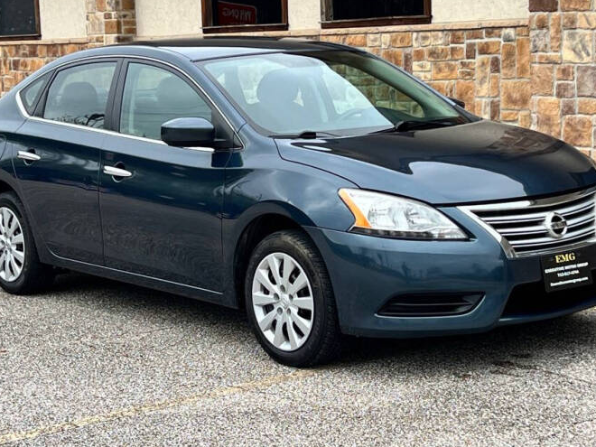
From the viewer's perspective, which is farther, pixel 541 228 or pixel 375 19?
pixel 375 19

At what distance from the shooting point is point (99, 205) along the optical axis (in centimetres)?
714

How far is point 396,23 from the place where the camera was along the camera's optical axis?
14319 millimetres

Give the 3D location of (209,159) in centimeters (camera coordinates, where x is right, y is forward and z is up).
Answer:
(-47, 647, 34)

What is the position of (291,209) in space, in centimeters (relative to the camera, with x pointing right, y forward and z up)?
(-3, 593, 7)

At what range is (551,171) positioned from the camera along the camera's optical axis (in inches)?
238

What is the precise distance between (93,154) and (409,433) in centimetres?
305

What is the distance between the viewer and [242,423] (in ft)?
17.0

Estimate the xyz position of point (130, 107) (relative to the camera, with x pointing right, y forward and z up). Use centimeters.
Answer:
(-100, 716, 69)

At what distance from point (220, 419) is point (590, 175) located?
7.77ft

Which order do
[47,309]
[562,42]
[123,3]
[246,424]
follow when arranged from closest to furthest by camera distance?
1. [246,424]
2. [47,309]
3. [562,42]
4. [123,3]

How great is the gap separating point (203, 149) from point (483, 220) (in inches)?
66.4

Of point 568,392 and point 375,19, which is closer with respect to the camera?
point 568,392

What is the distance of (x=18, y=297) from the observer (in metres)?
8.07

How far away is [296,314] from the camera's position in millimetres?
5992

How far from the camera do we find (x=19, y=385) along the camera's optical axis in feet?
19.4

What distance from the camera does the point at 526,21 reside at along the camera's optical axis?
12695 millimetres

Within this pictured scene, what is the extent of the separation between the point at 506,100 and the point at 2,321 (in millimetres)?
7297

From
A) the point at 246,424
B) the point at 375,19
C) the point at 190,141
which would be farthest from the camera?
the point at 375,19

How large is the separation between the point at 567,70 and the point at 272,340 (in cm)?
683

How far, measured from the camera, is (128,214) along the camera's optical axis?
6.92 m

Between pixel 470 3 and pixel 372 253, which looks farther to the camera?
pixel 470 3

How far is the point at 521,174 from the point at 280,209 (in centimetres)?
119
